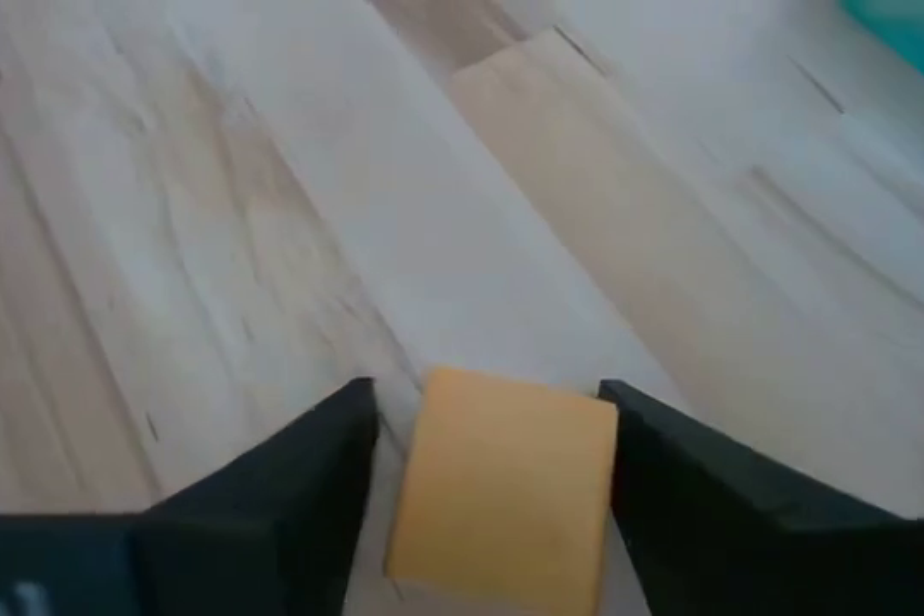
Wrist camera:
Are the gripper fingertips closer than 7cm to the orange block?
yes

